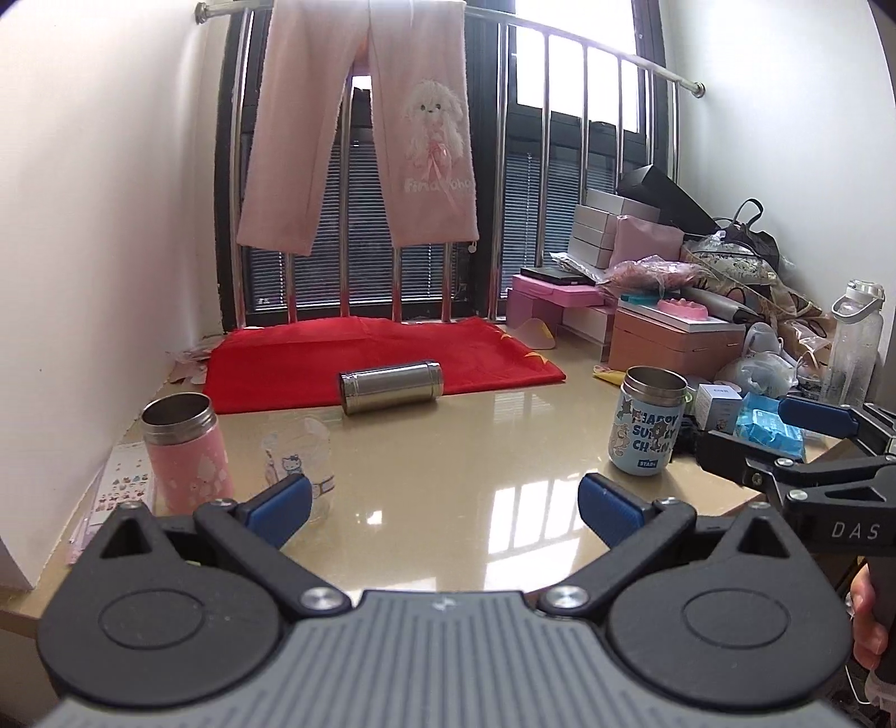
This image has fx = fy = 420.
If we want the steel cylinder at pixel x=391, y=386 and the light blue cartoon cup less likely to touch, which way should the steel cylinder at pixel x=391, y=386 be nudged sideways in the picture, right or left?
Answer: left
To swap the light blue cartoon cup and the steel cylinder at pixel x=391, y=386, which way should someone at the camera slide the light blue cartoon cup, right or left?
Answer: left
Suppose a fan blew on the pink tumbler from the side that faces away from the centre of the picture. Which way would it get pushed, right or left?
Answer: right
